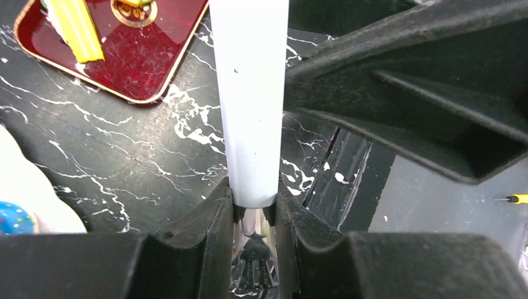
Of the two upright gridlines in a rule-of-thirds overlay, which one, right or left, is more distant from the red tray @ (146, 43)?
Options: right | left
right
If the red tray @ (146, 43) were pushed sideways toward the image's nearest edge, would it go right or left?
Options: right | left
left
